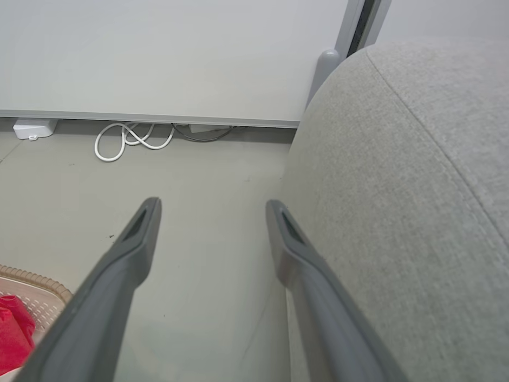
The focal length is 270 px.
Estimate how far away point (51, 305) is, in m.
0.289
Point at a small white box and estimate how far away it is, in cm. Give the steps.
Position in the image: (33, 129)
Endpoints: (13, 129), (53, 130)
Size in the image = √((53 − 13)² + (130 − 129)²) = 40 px
Actual size ≈ 10.0 cm
Depth = focal length × actual size / size in the image = 270 × 10.0 / 40 = 67.5 cm
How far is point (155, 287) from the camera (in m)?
0.433
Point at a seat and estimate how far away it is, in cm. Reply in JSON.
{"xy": [439, 189], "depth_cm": 13.0}
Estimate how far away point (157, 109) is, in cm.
63.2
